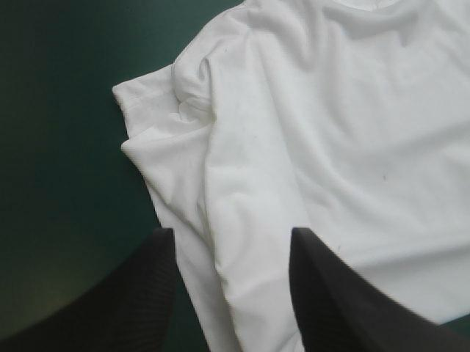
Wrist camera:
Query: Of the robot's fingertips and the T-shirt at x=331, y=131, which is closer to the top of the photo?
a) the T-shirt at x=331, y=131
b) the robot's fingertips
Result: a
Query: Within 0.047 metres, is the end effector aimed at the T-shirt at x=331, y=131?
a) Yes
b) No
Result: b
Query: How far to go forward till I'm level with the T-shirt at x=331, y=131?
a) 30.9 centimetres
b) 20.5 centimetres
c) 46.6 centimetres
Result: b
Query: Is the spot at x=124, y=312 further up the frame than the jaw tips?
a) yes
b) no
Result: b
